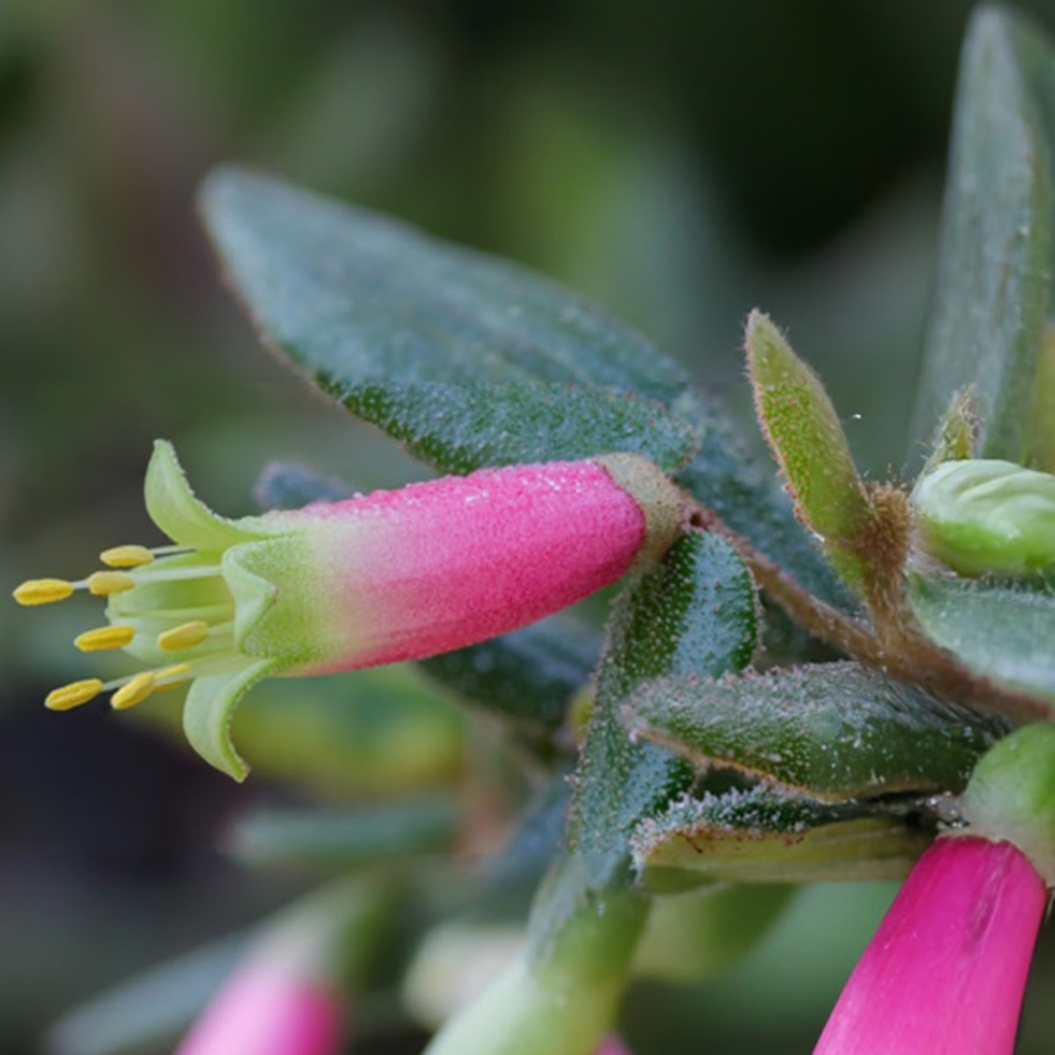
the narrow lance-shaped leaf at (x=438, y=334) observed depth (mm) = 138
length (the flower tube at (x=357, y=579)) (mm) = 30
distance between the narrow lance-shaped leaf at (x=438, y=334) and the flower tube at (x=357, y=579) (mm) = 34
the pink flower at bottom at (x=945, y=959) range from camera (mm) = 103
